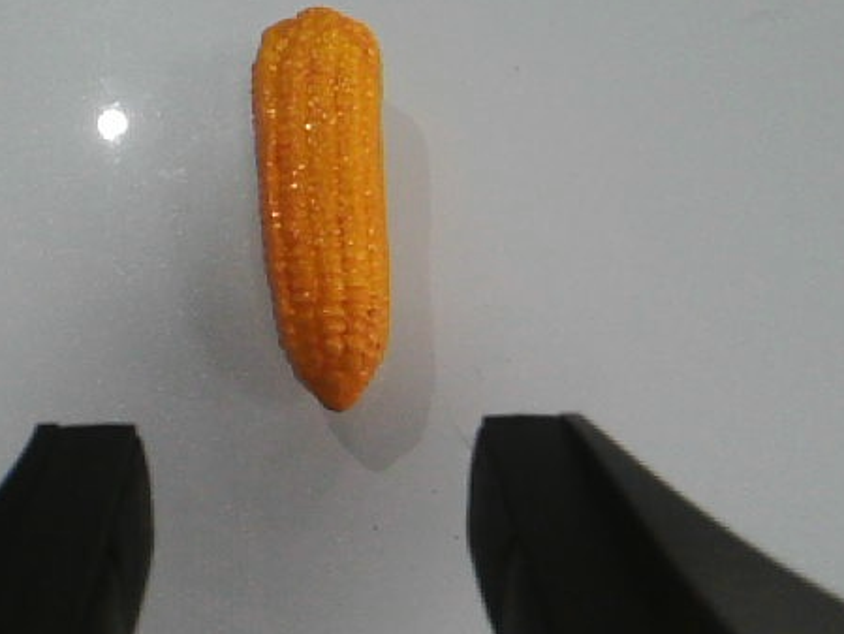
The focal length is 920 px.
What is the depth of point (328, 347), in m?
0.283
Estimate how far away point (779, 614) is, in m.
0.073
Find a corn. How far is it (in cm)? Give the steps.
Location: (316, 72)
Edge pixels: (313, 8), (329, 406)
Size in the image = √((329 - 313)² + (406 - 8)²) = 398 px
Actual size ≈ 13.5 cm
Depth = focal length × actual size / size in the image = 920 × 13.5 / 398 = 31.2 cm
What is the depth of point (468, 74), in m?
0.348
